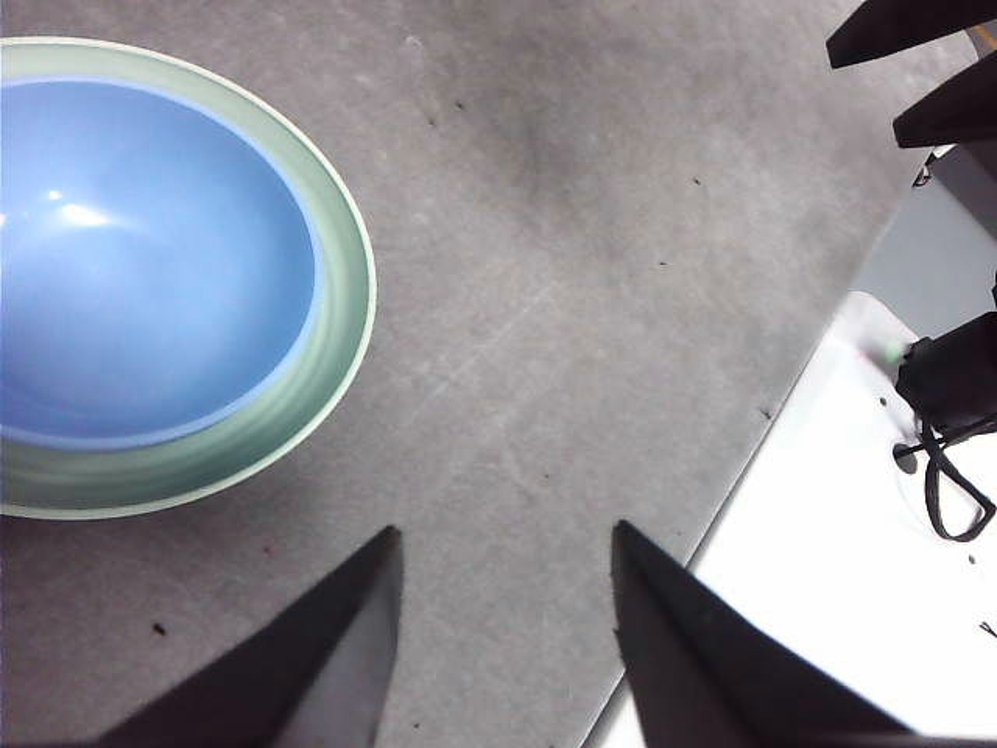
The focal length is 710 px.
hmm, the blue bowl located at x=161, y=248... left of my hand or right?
Left.
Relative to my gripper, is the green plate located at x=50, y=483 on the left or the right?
Left.
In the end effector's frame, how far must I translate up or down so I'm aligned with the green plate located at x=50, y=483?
3.6 cm down.
